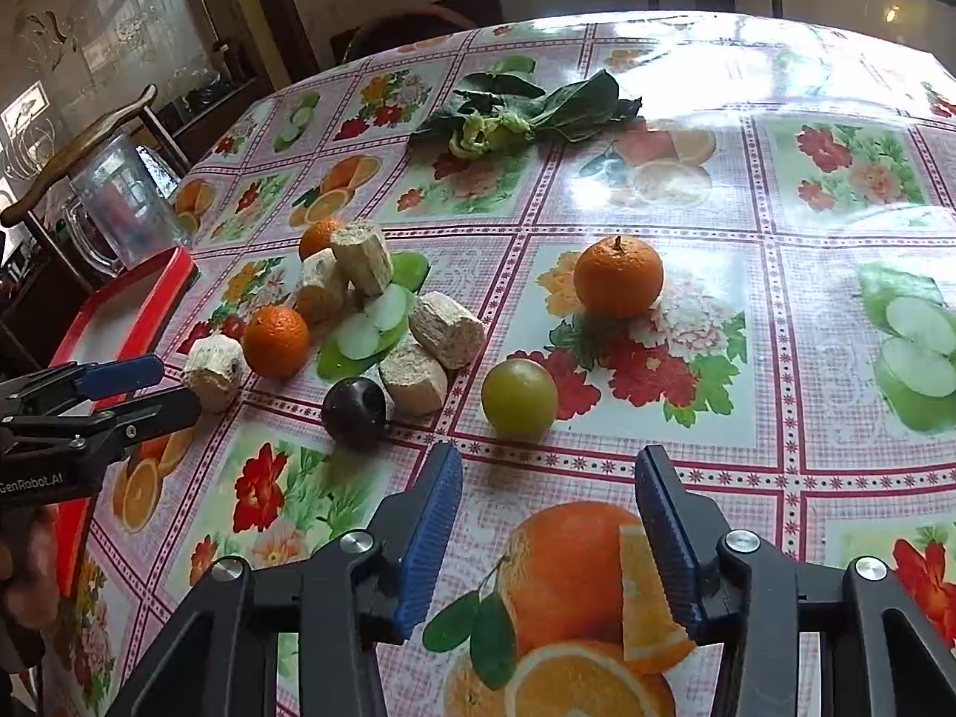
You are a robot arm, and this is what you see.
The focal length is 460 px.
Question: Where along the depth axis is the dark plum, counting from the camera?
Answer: Roughly 15.6 centimetres

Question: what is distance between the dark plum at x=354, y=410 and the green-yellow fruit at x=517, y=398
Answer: Roughly 6.3 centimetres

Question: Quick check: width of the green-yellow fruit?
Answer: Roughly 2.6 centimetres

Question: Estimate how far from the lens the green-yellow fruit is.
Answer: Roughly 14.6 centimetres

